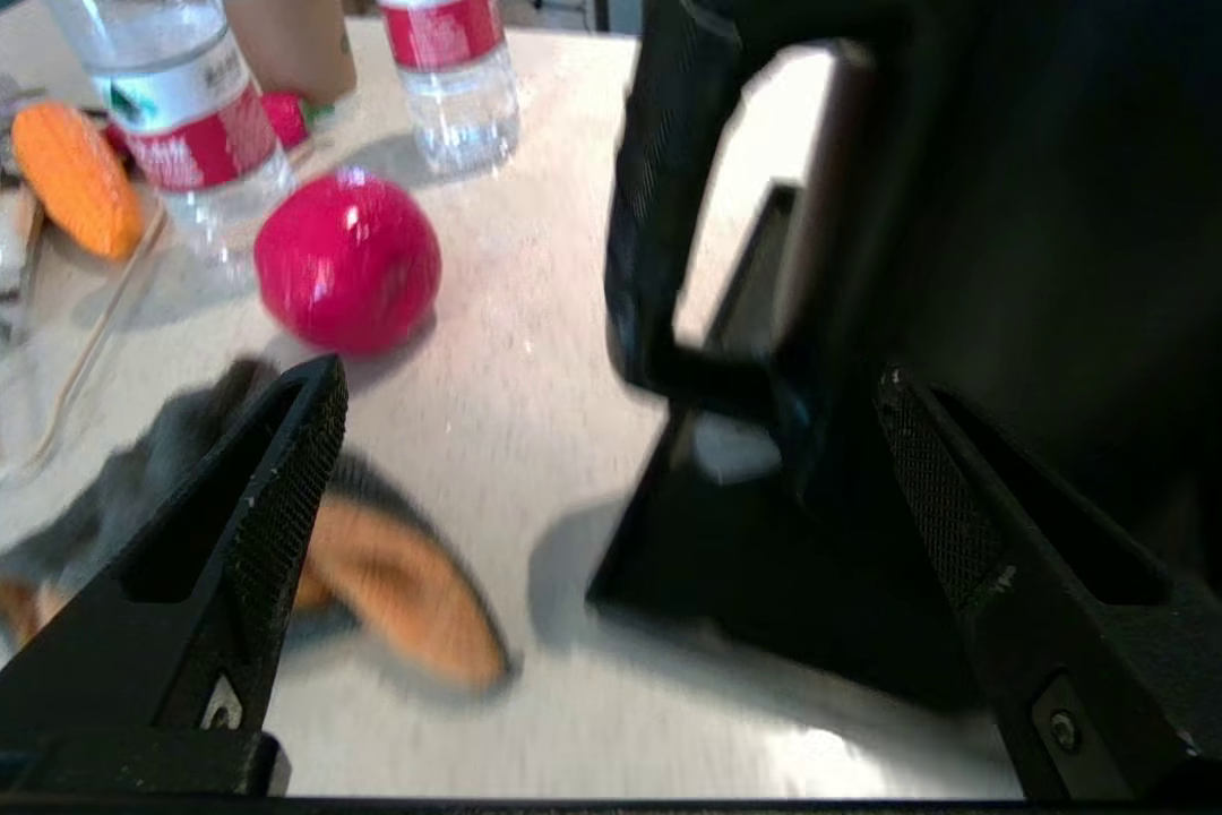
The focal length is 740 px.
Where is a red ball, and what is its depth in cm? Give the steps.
Location: (349, 252)
Opposite edges: (280, 203), (419, 323)
Size in pixels = √((419 − 280)² + (323 − 203)²) = 184 px
Actual size ≈ 7.6 cm
Depth = focal length × actual size / size in pixels = 740 × 7.6 / 184 = 30.6 cm
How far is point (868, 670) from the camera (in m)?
0.24
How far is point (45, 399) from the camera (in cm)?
36.2
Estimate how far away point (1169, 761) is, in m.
0.06
